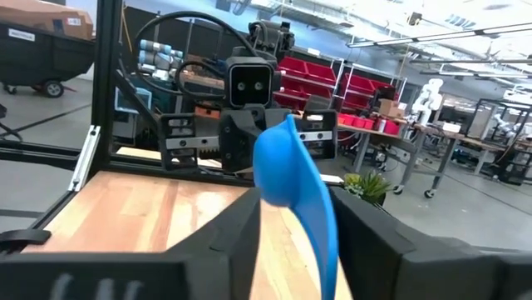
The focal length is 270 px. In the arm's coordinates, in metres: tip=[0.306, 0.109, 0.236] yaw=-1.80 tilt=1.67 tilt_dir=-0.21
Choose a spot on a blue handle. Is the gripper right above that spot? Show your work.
Blue handle: at (288, 182)
Where the gripper would land: (294, 197)
Error right in the picture ≈ -0.003 m
Error up in the picture ≈ 0.004 m
Picture right, in the arm's axes = (cos(yaw), sin(yaw)) = (cos(-1.80), sin(-1.80)) = (-0.227, -0.974)
Picture up, in the arm's axes = (-sin(yaw), cos(yaw)) = (0.974, -0.227)
Move = error right · picture right + error up · picture up = -0.003 · (-0.227, -0.974) + 0.004 · (0.974, -0.227) = (0.005, 0.002) m
Target = tip + move = (0.306, 0.109) + (0.005, 0.002) = (0.311, 0.111) m
Distance to move = √(0.005² + 0.002²) = 0.005 m
Lined up (within 0.02 m)? 0.005 < 0.02, so yes
